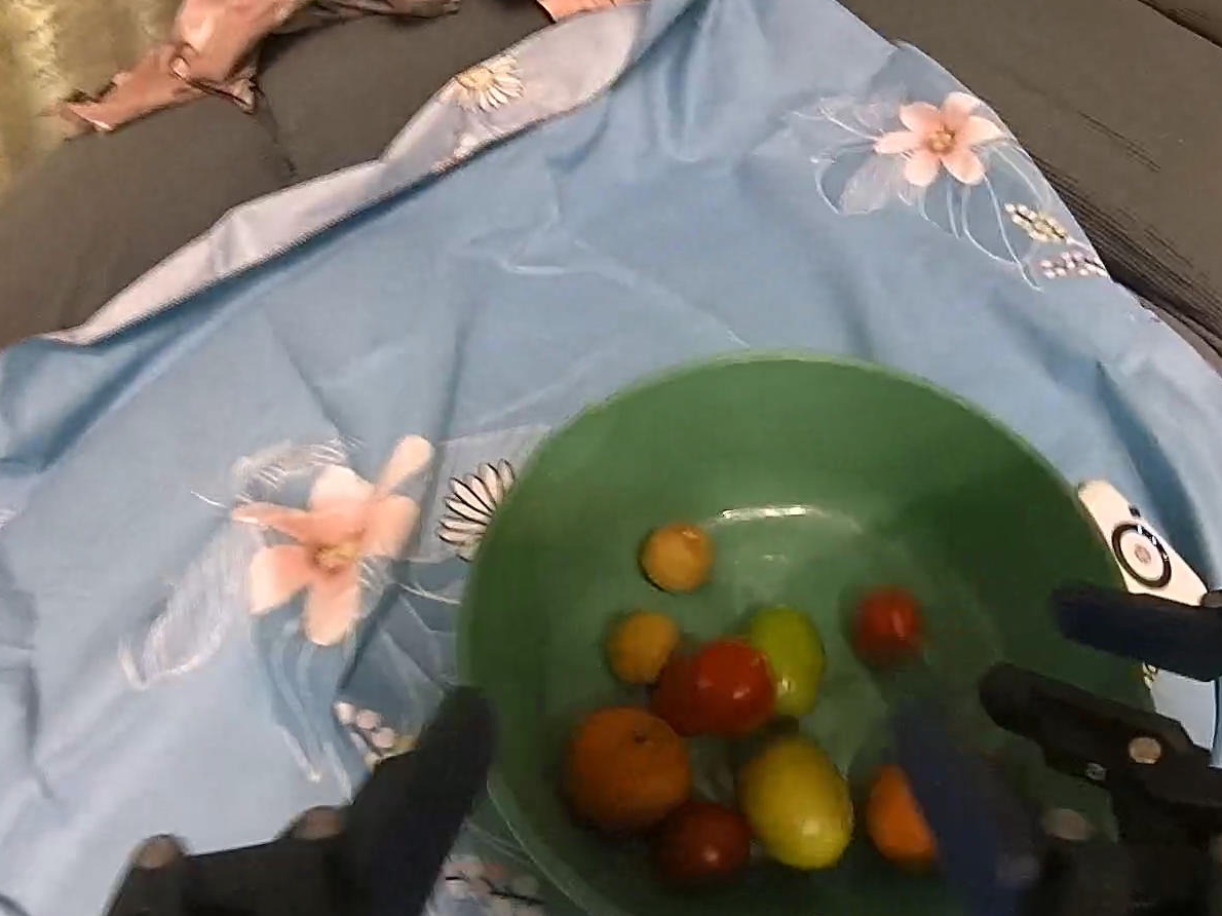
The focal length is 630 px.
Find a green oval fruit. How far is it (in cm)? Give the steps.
Pixel: (777, 632)
Edge pixels: (771, 607), (811, 709)
Size in the image = sqrt((811 - 771)^2 + (709 - 607)^2) = 110 px
True size ≈ 3.8 cm
Depth = focal length * true size / size in the image = 630 * 3.8 / 110 = 21.8 cm
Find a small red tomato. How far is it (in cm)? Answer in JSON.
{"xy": [702, 840], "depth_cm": 18.0}
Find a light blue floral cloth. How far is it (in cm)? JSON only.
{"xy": [173, 567], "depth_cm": 23.7}
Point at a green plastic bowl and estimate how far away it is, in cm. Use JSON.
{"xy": [829, 479], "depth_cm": 25.5}
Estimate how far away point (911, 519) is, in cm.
25.1
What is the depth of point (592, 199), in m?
0.429
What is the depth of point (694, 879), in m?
0.177
